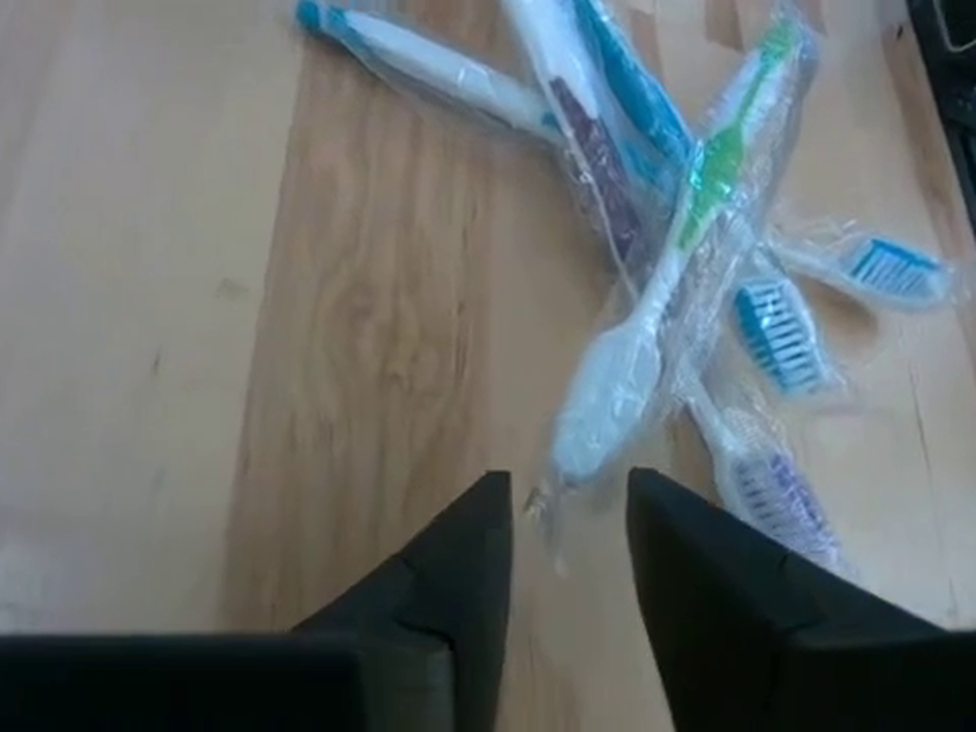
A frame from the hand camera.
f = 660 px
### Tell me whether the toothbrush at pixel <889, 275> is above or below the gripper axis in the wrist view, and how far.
Up by 1.9 cm.

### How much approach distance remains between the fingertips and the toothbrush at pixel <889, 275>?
8.1 cm.

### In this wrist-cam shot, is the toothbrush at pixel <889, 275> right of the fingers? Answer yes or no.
Yes.

